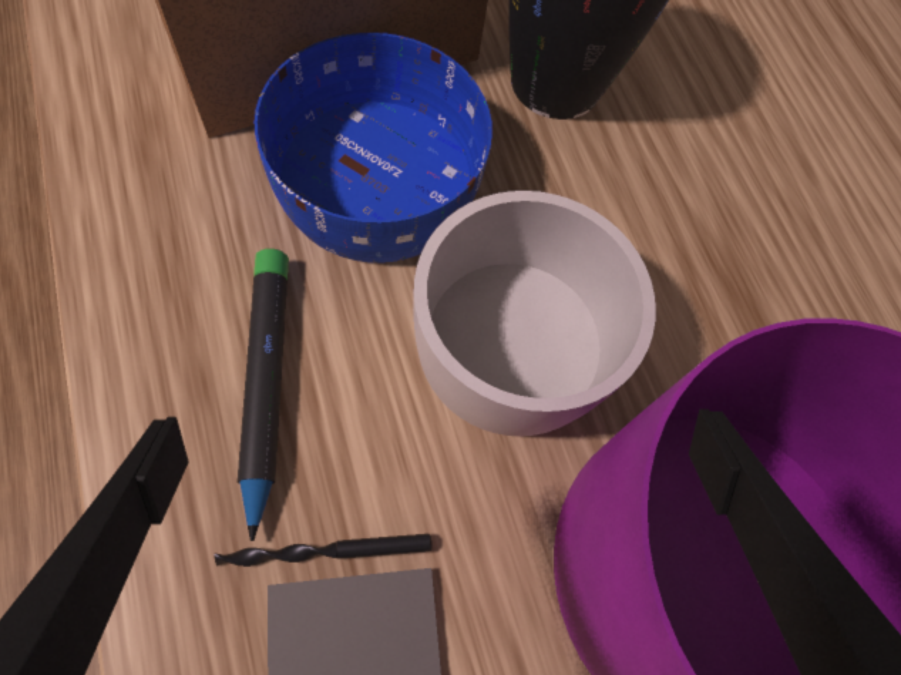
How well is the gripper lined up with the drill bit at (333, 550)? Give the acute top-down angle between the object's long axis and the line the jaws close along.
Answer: About 4 deg.
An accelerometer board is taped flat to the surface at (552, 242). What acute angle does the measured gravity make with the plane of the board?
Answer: About 4 deg.
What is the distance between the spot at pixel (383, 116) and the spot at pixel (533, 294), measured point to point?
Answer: About 0.121 m.
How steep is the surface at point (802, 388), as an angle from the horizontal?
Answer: About 90 deg.
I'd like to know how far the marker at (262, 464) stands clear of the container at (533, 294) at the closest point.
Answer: About 0.056 m.
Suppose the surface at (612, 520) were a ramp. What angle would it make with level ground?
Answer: About 90 deg.
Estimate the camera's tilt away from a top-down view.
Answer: About 23 deg.
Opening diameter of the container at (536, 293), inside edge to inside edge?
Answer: About 0.084 m.
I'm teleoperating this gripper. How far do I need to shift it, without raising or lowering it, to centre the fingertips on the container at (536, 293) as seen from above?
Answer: About 0.092 m.
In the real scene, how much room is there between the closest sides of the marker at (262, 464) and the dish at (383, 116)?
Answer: About 0.013 m.
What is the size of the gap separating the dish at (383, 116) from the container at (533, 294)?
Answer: About 0.008 m.
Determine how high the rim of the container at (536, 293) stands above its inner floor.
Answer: About 0.047 m.
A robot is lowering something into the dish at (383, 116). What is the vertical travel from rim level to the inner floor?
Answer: About 0.039 m.
